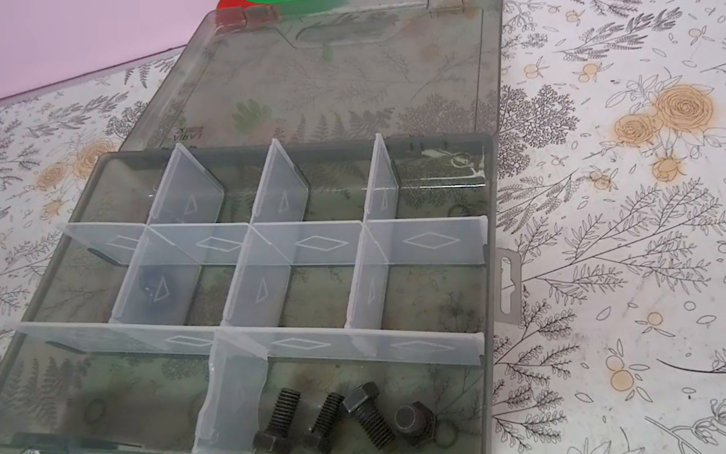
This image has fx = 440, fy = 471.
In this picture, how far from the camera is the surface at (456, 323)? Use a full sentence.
Measured from the camera, the surface at (456, 323) is 10.7 in away.
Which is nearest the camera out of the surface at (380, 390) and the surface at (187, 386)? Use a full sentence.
In the depth comparison of the surface at (380, 390) and the surface at (187, 386), the closer one is the surface at (380, 390).
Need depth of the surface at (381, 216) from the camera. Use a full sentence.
The surface at (381, 216) is at a depth of 11.6 in.
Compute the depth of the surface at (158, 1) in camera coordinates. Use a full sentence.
Seen from the camera, the surface at (158, 1) lies at a depth of 20.0 in.
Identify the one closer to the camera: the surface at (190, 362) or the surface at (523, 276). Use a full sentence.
In the depth comparison of the surface at (190, 362) and the surface at (523, 276), the closer one is the surface at (523, 276).
